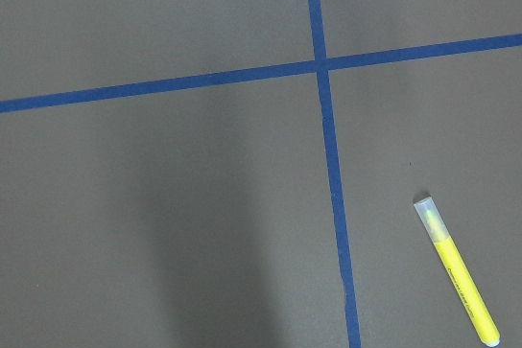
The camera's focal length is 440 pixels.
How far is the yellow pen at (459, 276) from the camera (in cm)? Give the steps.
Physical span ≈ 13.7 cm
Endpoints: (421, 197), (494, 347)
Span in the image = √((494 - 421)² + (347 - 197)²) = 167 px
Distance from the camera = focal length · physical span / span in the image = 440 · 13.7 / 167 = 36.1 cm
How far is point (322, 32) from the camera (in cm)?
37.2
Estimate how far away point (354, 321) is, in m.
0.378
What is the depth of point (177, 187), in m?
0.378
